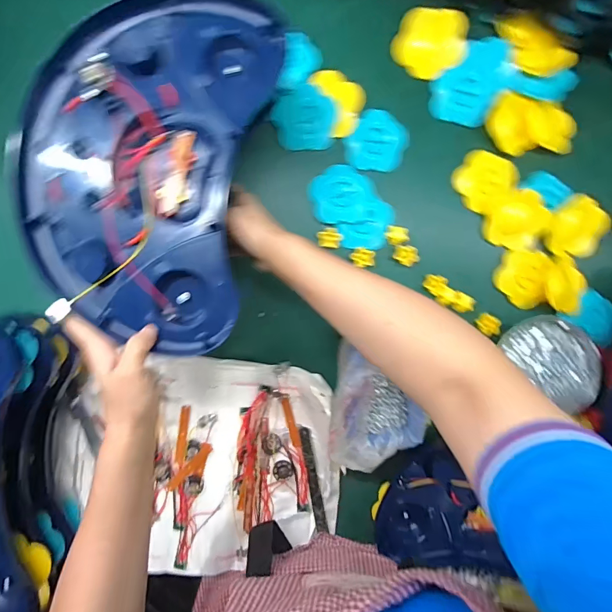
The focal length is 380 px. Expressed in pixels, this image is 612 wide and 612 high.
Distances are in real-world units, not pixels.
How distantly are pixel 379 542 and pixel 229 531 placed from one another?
20.2 centimetres

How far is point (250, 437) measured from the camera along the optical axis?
53.3cm

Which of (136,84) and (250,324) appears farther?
(250,324)

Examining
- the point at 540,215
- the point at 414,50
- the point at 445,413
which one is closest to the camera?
the point at 445,413

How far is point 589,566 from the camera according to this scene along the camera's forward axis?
0.196m

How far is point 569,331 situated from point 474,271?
0.141m

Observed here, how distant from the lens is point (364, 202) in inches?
20.54

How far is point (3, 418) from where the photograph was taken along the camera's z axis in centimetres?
37.5

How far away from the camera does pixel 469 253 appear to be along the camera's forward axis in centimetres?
61.3

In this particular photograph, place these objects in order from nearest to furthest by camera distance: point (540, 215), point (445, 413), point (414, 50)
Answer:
point (445, 413) → point (414, 50) → point (540, 215)

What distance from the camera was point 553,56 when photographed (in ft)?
1.712

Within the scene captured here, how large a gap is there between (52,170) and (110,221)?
0.076 m

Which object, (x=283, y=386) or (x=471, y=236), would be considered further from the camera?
(x=471, y=236)

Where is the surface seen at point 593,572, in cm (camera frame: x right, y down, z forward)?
(12.6, 11.8, 19.5)

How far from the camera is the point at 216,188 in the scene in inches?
13.91

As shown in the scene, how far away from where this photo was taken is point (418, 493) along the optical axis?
0.548 m

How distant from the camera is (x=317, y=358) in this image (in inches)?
20.83

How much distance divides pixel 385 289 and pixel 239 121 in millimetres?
211

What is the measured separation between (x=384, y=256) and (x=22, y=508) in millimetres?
534

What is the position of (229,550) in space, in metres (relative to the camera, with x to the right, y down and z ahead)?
(-0.113, 0.341, 0.548)

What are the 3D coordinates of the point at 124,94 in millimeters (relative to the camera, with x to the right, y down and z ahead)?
(-168, -195, 325)

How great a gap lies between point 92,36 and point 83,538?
44.7 centimetres

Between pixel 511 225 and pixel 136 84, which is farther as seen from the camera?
pixel 511 225
